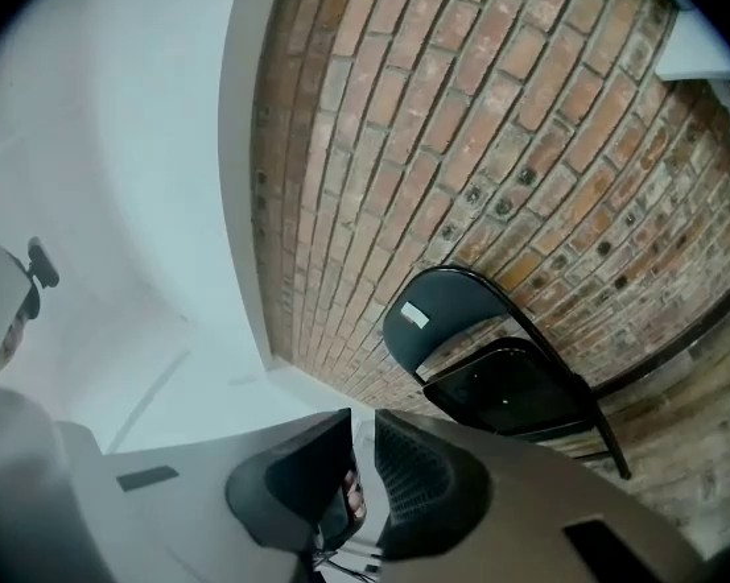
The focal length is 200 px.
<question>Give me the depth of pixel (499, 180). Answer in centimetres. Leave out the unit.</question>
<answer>30.5</answer>
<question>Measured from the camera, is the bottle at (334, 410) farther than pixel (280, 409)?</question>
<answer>not in view</answer>
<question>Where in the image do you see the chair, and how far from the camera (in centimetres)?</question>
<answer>(500, 368), 40.1 cm</answer>
